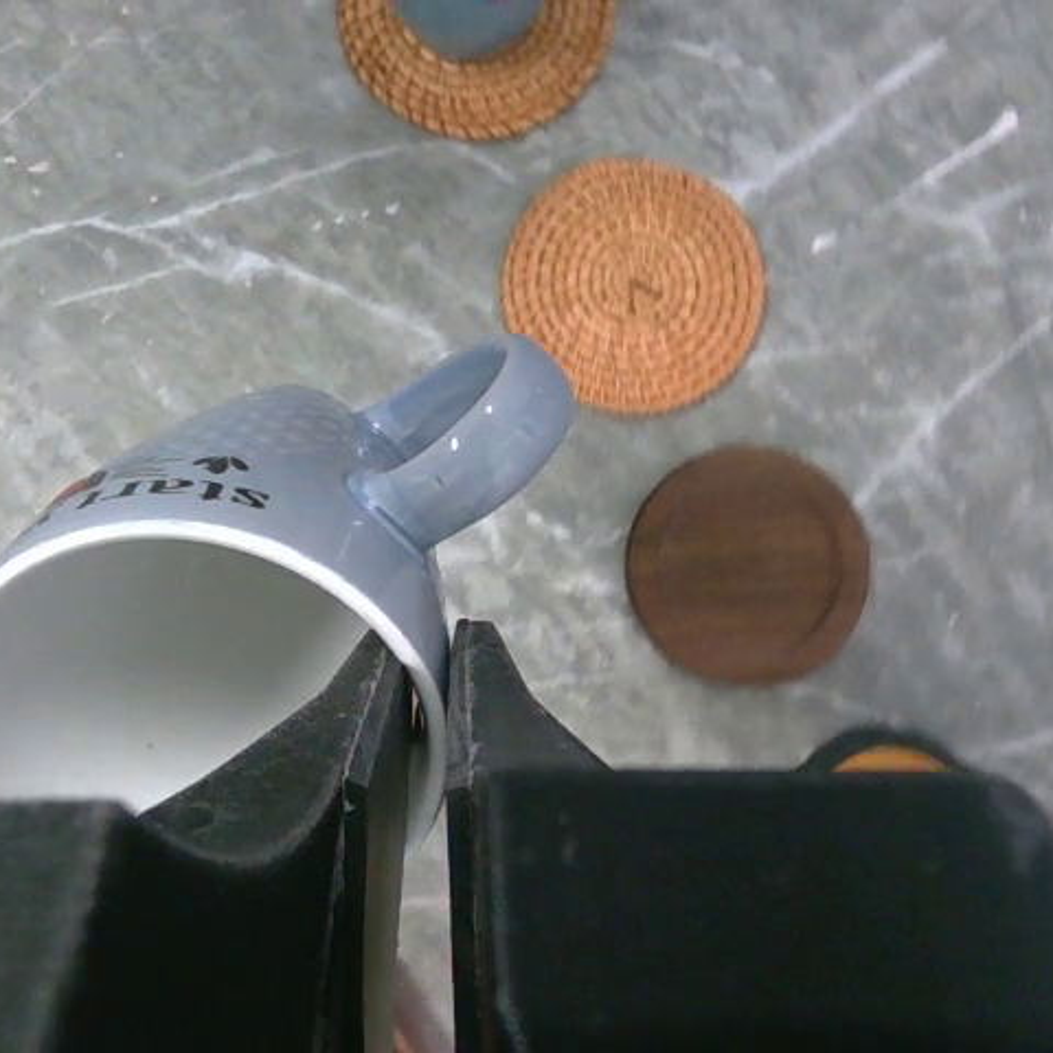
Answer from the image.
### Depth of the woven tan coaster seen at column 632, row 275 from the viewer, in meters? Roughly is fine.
0.36 m.

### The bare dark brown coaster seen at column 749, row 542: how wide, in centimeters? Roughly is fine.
9 cm.

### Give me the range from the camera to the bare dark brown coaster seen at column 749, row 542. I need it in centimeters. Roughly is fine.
36 cm.

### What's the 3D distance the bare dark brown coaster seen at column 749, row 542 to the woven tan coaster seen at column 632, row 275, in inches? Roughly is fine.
4 in.

